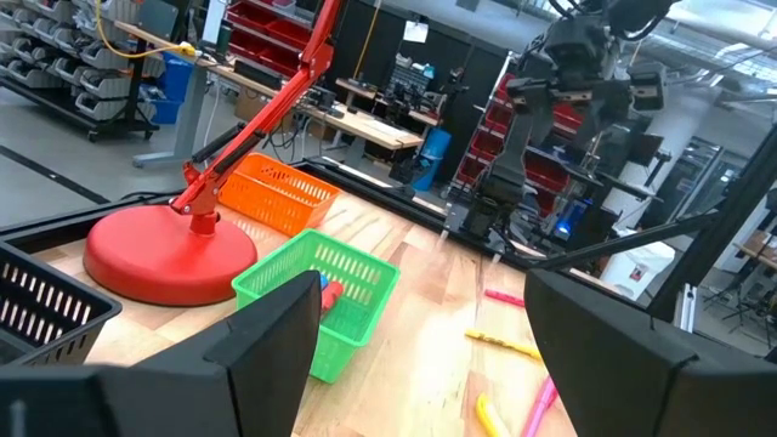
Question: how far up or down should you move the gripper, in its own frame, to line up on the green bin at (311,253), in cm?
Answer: Down 12.6 centimeters.

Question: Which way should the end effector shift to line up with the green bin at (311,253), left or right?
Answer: Left.

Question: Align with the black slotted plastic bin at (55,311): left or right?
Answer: Left.

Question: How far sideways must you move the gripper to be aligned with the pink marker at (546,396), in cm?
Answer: Right 15.1 centimeters.

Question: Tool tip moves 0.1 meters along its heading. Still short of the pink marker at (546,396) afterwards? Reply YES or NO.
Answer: YES.

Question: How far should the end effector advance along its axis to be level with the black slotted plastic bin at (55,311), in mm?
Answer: 117 millimeters.

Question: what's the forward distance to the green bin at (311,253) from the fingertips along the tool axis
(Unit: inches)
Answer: 11.9 inches.

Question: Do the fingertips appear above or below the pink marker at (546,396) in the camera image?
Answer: Above.

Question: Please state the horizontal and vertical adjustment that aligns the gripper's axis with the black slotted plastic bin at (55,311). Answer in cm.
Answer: Left 22.6 centimeters, down 8.3 centimeters.

